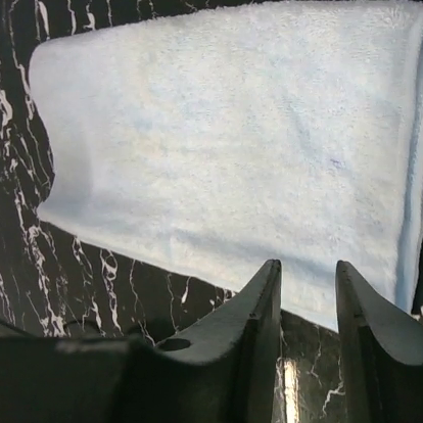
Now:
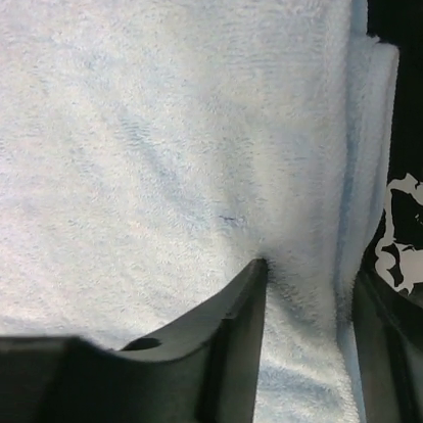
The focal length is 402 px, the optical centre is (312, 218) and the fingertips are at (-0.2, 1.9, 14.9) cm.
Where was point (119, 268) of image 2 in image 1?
[258, 196]
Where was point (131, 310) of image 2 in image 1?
[260, 227]
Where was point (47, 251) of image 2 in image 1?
[216, 184]
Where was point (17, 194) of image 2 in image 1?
[208, 145]
